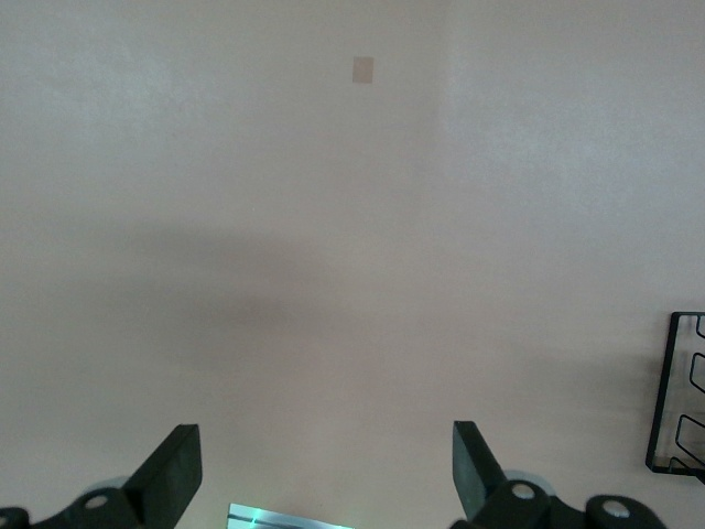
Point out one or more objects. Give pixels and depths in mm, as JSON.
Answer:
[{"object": "rack", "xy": [674, 408], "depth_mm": 564}]

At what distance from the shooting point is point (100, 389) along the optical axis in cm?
62.2

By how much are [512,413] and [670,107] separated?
0.425 meters

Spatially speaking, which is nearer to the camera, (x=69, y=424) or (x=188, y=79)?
(x=188, y=79)

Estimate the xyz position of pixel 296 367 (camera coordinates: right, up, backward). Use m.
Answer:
(-0.082, -0.136, -0.593)

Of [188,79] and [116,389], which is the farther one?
[116,389]

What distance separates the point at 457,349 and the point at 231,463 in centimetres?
37.2

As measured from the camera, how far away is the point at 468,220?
0.536 m

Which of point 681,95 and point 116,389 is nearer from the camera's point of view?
point 681,95

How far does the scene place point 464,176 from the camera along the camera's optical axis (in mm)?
526

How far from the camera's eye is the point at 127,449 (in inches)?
25.15

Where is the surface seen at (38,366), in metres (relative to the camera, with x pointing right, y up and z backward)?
(-0.468, -0.143, -0.622)

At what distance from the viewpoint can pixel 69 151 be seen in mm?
556

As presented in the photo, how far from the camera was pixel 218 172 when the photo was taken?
21.52 inches

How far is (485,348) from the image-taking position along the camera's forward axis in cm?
56.8

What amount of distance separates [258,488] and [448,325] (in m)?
0.376

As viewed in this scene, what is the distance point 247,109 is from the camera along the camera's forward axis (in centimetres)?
52.8

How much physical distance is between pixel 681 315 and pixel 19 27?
90.6cm
